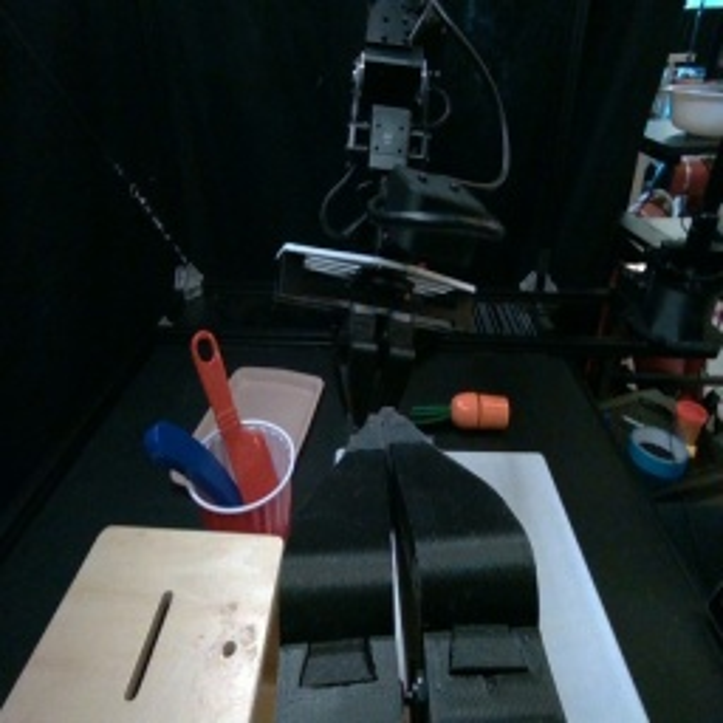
Looking at this photo, what's the depth of point <94, 337> (centimetres)? A rough figure will do. Return JSON.
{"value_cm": 65}
What's the 3D distance point <605, 255> to point <255, 377> (centimetres)? A rough figure will do. Return JSON.
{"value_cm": 70}
When you look at this photo, can you tell me which of the two, point <605, 255> or point <125, 201>, is positioned farther away from the camera that took it? Return JSON.
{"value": "point <605, 255>"}
